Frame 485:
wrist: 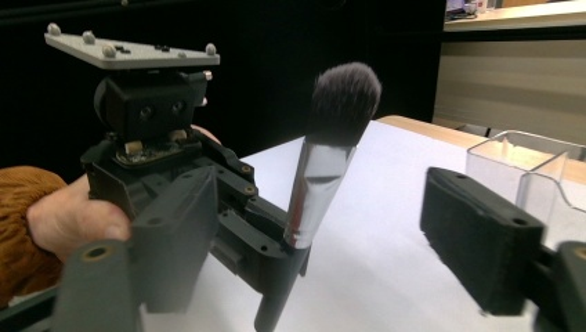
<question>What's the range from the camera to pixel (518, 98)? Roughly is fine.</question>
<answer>Pixel (518, 98) sits about 1341 mm away.</answer>
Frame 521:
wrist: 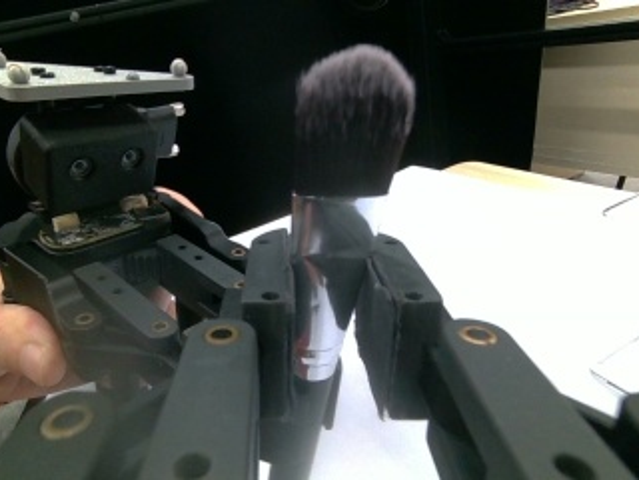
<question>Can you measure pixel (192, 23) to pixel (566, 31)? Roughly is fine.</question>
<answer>My estimate is 927 mm.</answer>
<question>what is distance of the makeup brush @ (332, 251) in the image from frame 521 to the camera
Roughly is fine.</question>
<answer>Looks like 82 mm.</answer>
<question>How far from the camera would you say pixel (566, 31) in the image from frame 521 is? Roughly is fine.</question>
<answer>Pixel (566, 31) in the image from frame 521 sits about 1095 mm away.</answer>
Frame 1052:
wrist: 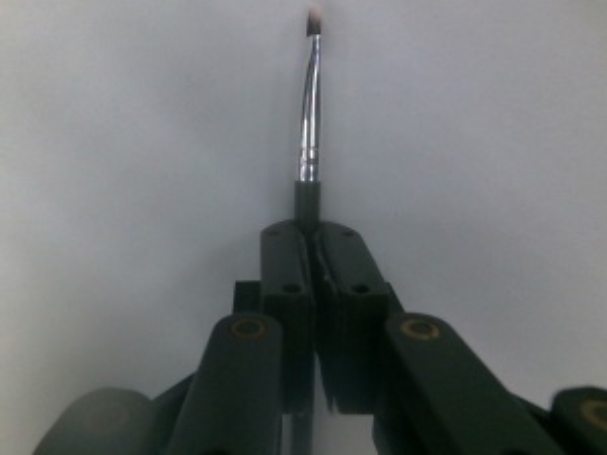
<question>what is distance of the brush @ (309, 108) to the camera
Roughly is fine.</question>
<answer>It's about 100 mm away.</answer>
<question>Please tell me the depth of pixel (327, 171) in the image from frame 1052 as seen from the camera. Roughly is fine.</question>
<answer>Somewhere near 103 mm.</answer>
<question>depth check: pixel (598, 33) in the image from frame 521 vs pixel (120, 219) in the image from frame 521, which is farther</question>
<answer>Pixel (598, 33) in the image from frame 521, I'd say.</answer>
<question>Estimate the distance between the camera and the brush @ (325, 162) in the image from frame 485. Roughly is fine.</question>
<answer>About 87 mm.</answer>
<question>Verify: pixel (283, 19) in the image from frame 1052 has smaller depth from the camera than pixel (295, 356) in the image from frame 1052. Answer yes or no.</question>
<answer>No</answer>
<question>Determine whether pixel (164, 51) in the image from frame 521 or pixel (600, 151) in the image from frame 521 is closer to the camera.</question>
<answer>Pixel (164, 51) in the image from frame 521 is closest.</answer>
